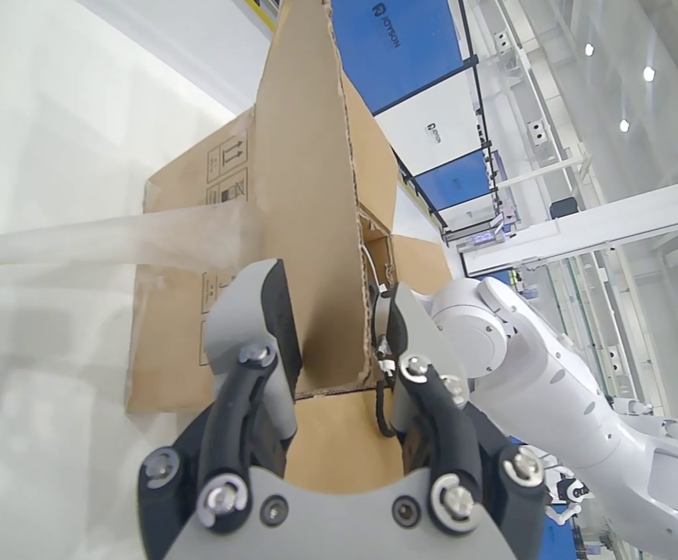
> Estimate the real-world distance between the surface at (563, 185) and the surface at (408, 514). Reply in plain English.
The 3D distance between the surface at (563, 185) and the surface at (408, 514) comes to 7.14 meters.
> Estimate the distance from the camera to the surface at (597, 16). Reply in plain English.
In this image, the depth of the surface at (597, 16) is roughly 5.04 meters.
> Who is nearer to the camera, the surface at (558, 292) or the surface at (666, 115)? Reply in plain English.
Comparing how far the surface at (558, 292) and the surface at (666, 115) are from the camera, the nearer is the surface at (666, 115).
